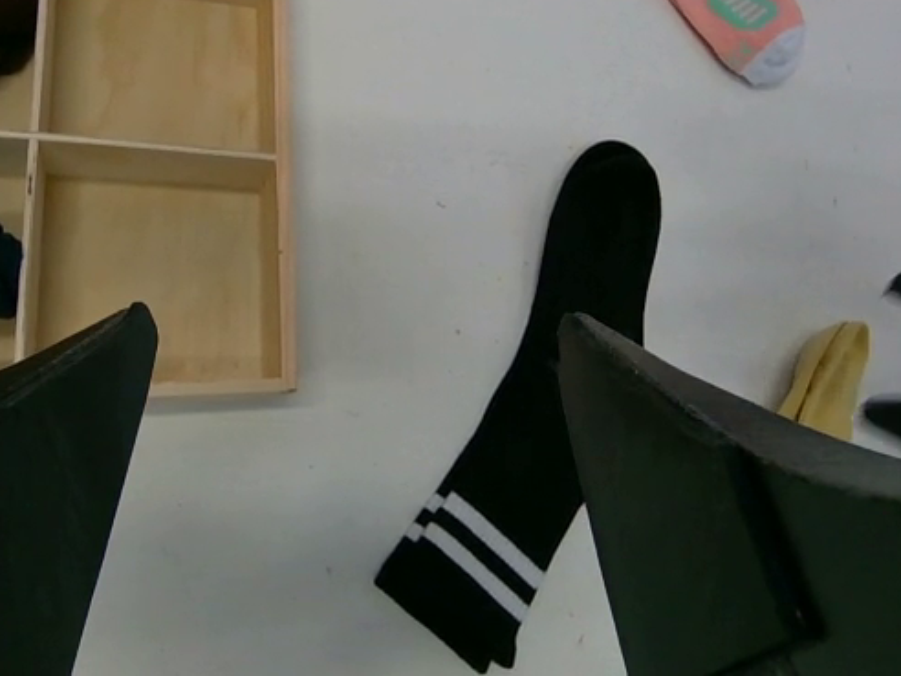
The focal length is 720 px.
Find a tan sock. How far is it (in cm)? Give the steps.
Pixel: (830, 365)
Edge pixels: (797, 360), (860, 384)
Span in the image = sqrt((860 - 797)**2 + (384 - 360)**2) = 67 px
True span ~ 4.6 cm
Distance from the camera = focal length * true span / span in the image = 720 * 4.6 / 67 = 49.4 cm
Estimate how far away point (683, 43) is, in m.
0.534
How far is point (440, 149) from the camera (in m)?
0.437
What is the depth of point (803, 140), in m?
0.552
